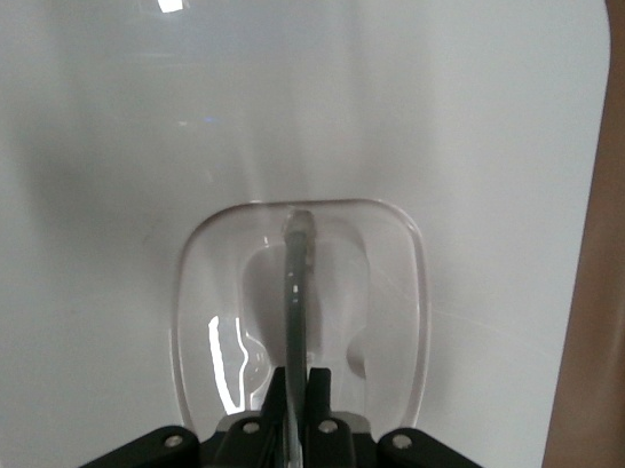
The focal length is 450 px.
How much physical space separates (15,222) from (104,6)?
77 mm

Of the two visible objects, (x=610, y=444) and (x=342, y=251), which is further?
(x=610, y=444)

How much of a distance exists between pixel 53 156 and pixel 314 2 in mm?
97

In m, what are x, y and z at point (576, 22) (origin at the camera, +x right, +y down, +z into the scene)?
(0.116, -0.093, 0.191)

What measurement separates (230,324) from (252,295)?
0.049 ft

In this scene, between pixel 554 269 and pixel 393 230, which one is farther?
pixel 554 269

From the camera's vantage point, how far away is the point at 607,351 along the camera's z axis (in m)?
0.472

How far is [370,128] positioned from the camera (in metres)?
0.209

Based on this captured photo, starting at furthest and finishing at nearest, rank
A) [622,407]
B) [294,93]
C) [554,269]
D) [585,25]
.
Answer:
[622,407], [554,269], [585,25], [294,93]

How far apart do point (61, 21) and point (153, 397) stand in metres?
0.130

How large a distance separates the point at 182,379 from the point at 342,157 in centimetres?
10.1

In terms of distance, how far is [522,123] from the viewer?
8.19 inches

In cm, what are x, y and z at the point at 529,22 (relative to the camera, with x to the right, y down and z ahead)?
(9.5, -9.3, 19.2)

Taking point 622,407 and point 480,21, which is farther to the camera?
point 622,407

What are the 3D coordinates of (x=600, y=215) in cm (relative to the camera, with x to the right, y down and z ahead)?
(27.6, -1.8, 41.3)

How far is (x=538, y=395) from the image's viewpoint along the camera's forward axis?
17.8cm

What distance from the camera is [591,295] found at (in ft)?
1.463

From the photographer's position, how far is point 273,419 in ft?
0.413

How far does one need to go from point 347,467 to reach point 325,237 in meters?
0.078

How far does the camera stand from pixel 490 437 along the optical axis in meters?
0.176

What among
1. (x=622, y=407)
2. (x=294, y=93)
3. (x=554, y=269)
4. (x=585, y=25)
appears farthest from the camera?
(x=622, y=407)

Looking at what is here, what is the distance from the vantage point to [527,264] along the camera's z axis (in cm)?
23.0

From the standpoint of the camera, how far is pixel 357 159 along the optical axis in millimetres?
155
